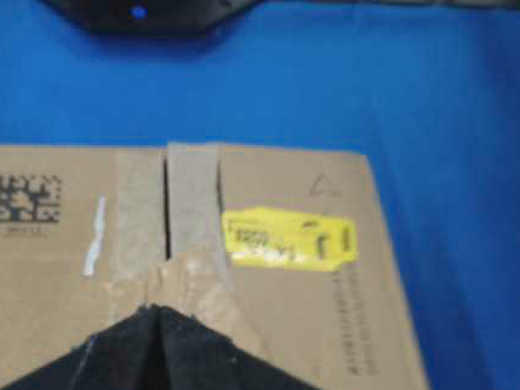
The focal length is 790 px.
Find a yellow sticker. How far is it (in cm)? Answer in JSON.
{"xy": [262, 236], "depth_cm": 35.3}
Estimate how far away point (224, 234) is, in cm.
35.0
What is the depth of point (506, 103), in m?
0.596
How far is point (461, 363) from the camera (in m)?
0.450
